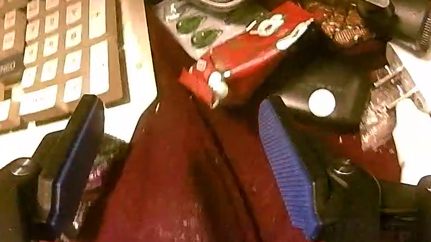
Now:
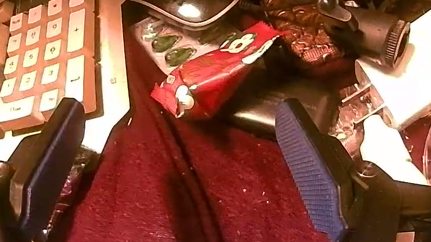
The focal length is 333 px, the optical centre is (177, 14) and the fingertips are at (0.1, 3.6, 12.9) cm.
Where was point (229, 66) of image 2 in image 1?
[262, 52]
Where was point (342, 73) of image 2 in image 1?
[372, 54]
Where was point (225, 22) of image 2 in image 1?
[252, 2]
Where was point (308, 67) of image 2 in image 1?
[340, 49]
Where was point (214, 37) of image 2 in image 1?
[239, 16]
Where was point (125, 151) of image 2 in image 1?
[154, 139]
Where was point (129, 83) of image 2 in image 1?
[155, 68]
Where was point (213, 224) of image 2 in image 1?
[247, 212]
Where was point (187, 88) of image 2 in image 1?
[220, 75]
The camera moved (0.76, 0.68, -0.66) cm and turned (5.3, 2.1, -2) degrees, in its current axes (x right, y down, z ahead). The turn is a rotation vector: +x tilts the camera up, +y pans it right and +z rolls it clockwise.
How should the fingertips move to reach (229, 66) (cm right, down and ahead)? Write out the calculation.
In image 1: (262, 52)
Lens distortion: small
Corrected for the turn = (262, 52) rotated by (-5.3, -2.1, 2) degrees = (248, 86)
Parallax in y = 86 − 66 = 20 px
Pixels from centre = 86 − 14 = 72 px
Depth = (focal length × move down − pixels from centre × move ahead) / parallax = (333 × 0.68 − 72 × (-0.66)) / 20 = (226.44 − (-47.52)) / 20 = 273.96 / 20 = 13.7 cm
Right of the camera = (x − centre x) × depth / focal length = (229 − 177) × 13.7 / 333 = 2.1 cm
Down from the camera = (y − centre y) × depth / focal length = (66 − 14) × 13.7 / 333 = 2.1 cm
From the fingertips = (right, down, depth) − fingertips = (2.1, 2.1, 13.7) − (0.1, 3.6, 12.9) = (2.0, -1.5, 0.8) cm
Would the fingertips close on that exact spot? maybe
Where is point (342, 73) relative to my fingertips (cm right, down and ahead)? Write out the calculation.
In image 1: (372, 54)
Lens distortion: noticeable, but triangulation still works here
Corrected for the turn = (372, 54) rotated by (-5.3, -2.1, 2) degrees = (357, 91)
Parallax in y = 91 − 73 = 18 px
Pixels from centre = 91 − 14 = 77 px
Depth = (focal length × move down − pixels from centre × move ahead) / parallax = (333 × 0.68 − 77 × (-0.66)) / 18 = (226.44 − (-50.82)) / 18 = 277.26 / 18 = 15.4 cm
Right of the camera ≈ 8.4 cm
Down from the camera ≈ 3.0 cm
From the fingertips = (right, down, depth) − fingertips = (8.4, 3.0, 15.4) − (0.1, 3.6, 12.9) = (8.3, -0.6, 2.5) cm
Would the fingertips close on that exact spot? no
